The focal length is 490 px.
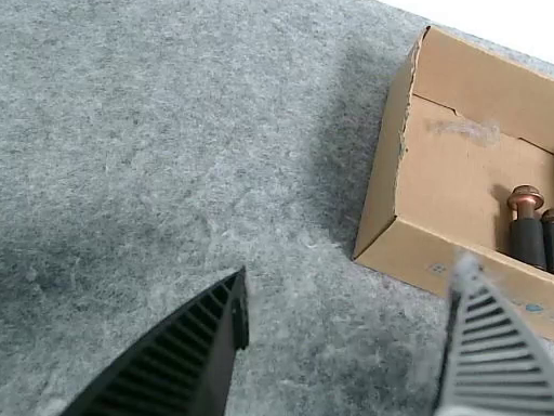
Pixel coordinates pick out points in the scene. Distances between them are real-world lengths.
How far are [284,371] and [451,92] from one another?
22.2 cm

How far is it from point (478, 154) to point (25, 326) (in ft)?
0.929

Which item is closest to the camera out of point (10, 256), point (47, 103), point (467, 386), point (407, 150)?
point (467, 386)

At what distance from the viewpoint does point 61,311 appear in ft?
0.670

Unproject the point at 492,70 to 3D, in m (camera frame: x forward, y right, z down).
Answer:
(0.315, 0.138, -0.088)

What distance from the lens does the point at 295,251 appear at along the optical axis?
9.86 inches

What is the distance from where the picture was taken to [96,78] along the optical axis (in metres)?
0.274

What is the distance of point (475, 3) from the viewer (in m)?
0.386

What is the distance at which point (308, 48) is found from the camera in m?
0.341

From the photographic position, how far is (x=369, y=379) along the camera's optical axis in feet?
0.743

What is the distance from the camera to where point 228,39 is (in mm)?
321

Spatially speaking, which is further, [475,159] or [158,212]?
[475,159]

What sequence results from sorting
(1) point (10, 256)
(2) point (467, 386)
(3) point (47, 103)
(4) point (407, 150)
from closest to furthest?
1. (2) point (467, 386)
2. (1) point (10, 256)
3. (3) point (47, 103)
4. (4) point (407, 150)

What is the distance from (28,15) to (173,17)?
8.4 cm

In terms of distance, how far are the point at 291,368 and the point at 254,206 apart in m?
0.085

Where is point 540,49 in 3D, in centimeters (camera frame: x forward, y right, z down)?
(41.1, 22.0, -13.3)

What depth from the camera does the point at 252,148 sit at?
27.9 centimetres

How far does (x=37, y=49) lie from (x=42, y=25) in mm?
19

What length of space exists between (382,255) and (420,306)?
0.036 meters

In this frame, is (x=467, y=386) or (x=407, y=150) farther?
(x=407, y=150)

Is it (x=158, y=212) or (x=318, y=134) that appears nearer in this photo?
(x=158, y=212)

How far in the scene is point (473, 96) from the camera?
0.333m

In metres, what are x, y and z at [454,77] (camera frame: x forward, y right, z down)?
(0.324, 0.117, -0.086)
